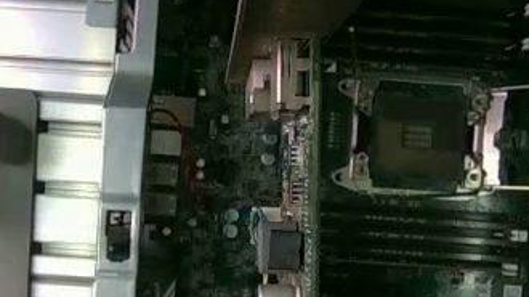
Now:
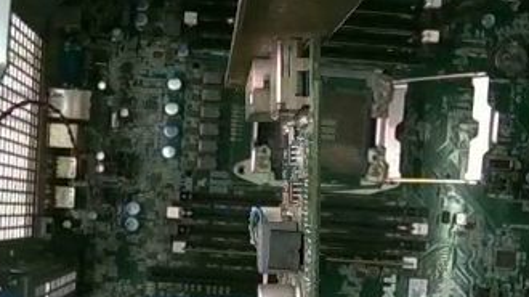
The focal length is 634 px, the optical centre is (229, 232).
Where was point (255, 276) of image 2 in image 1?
[352, 283]
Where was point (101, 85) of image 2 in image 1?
[202, 92]
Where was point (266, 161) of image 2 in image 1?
[365, 167]
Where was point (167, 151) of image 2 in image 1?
[265, 158]
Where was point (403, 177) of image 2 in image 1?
[501, 184]
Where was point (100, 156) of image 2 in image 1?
[200, 163]
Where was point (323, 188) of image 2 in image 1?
[418, 195]
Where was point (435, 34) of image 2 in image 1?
out of view
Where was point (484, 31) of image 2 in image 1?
out of view
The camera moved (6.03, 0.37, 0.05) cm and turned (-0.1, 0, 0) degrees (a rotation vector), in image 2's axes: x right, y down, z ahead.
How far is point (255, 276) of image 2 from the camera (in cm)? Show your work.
Match in image 1: (352, 283)
Lens distortion: small
Corrected for the turn = (352, 283) rotated by (0.1, 0, 0) degrees = (352, 282)
Parallax in x = 352 − 255 = 97 px
Pixels from centre = 352 − 229 = 123 px
Depth = (focal length × move right − pixels from centre × move ahead) ÷ parallax = (634 × 6.03 − 123 × 0.05) ÷ 97 = (3823.02 − 6.15) ÷ 97 = 3816.87 ÷ 97 = 39.3 cm
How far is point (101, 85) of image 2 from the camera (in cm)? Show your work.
Match in image 1: (202, 92)
Lens distortion: small
Corrected for the turn = (202, 92) rotated by (0.1, 0, 0) degrees = (202, 91)
Parallax in x = 202 − 101 = 101 px
Pixels from centre = 202 − 229 = -27 px
Depth = (focal length × move right − pixels from centre × move ahead) ÷ parallax = (634 × 6.03 − (-27) × 0.05) ÷ 101 = (3823.02 − (-1.35)) ÷ 101 = 3824.37 ÷ 101 = 37.9 cm
